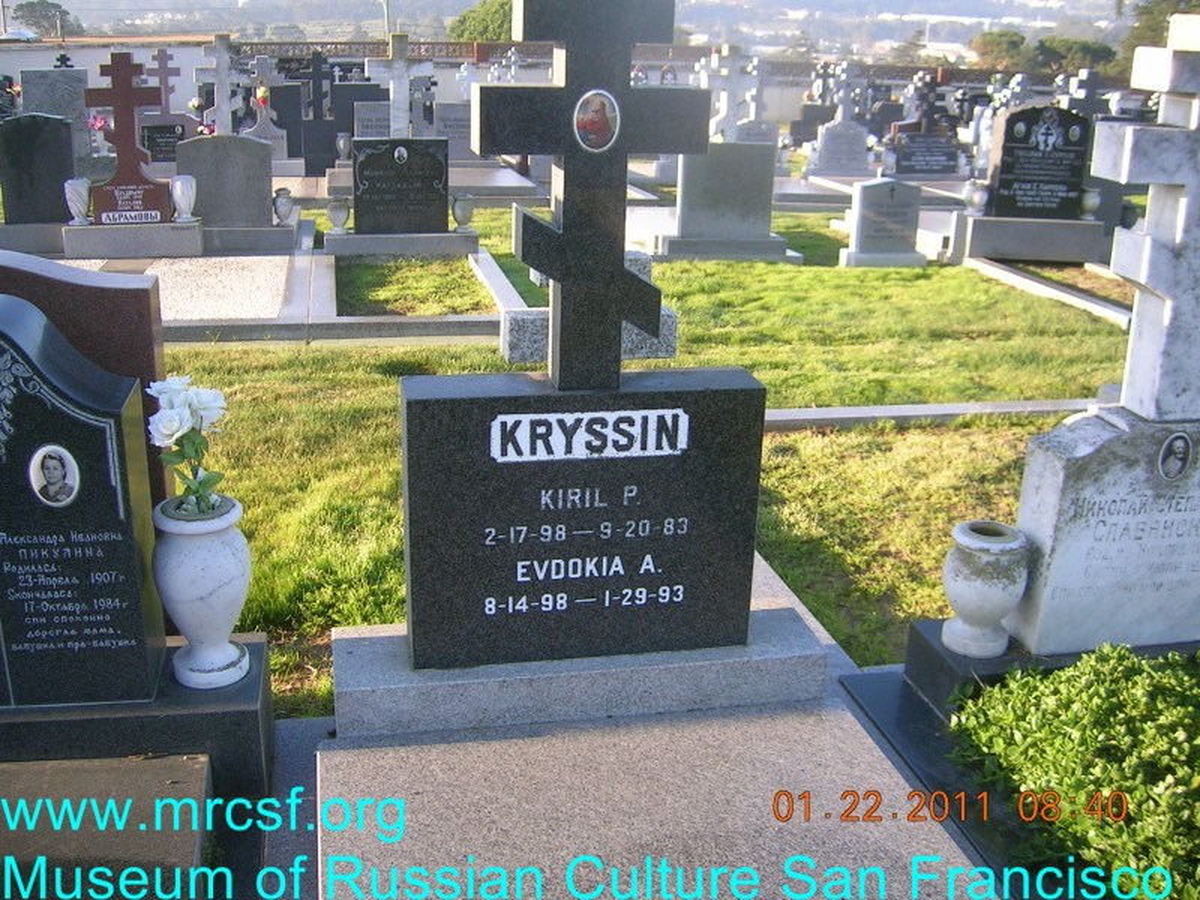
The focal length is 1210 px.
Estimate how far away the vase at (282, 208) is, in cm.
900.6
